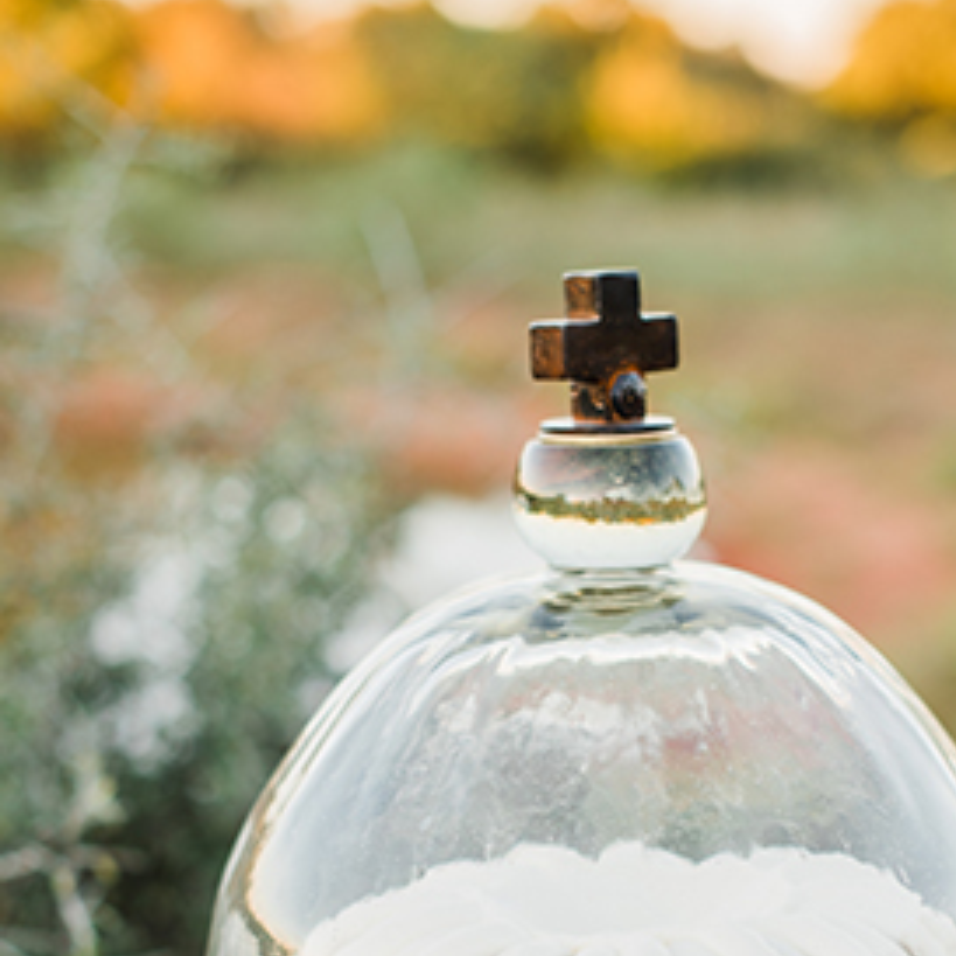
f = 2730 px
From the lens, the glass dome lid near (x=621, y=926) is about 89.5 cm away.
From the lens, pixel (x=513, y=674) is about 93.0 cm away.
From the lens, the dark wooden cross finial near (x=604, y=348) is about 89.9 cm away.
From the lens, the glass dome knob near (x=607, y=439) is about 90.1 cm away.
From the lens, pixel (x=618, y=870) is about 91.5 cm away.
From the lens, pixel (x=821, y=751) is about 93.4 cm away.
